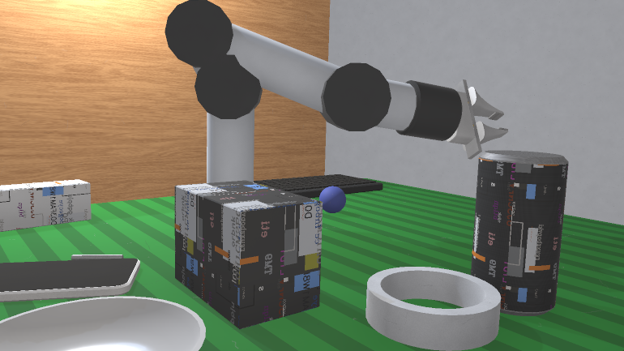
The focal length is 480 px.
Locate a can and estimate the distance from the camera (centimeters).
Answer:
(519, 228), 35.2 centimeters

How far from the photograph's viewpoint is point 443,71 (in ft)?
9.157

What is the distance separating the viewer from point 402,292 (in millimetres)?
390

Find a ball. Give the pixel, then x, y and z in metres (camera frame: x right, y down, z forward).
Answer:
[332,199], at (0.030, 0.035, 0.690)

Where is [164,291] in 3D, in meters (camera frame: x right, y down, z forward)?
(-0.120, 0.095, 0.400)

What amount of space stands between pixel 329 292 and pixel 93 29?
2.278 feet

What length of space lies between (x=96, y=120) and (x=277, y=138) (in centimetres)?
39.2

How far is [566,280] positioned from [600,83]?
2.414 m

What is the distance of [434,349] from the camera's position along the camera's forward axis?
1.017ft

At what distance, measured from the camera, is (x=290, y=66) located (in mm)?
543

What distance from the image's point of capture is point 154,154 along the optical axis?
94.8 cm

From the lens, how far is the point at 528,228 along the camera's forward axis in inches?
13.81

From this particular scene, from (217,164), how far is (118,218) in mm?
170

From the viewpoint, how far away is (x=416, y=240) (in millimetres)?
573

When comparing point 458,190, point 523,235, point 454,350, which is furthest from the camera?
point 458,190

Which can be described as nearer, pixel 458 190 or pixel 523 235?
pixel 523 235

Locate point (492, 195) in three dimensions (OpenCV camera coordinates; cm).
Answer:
(13.8, 1.5, 36.3)

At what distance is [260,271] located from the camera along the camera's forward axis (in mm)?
338

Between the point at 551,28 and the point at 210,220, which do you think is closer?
the point at 210,220
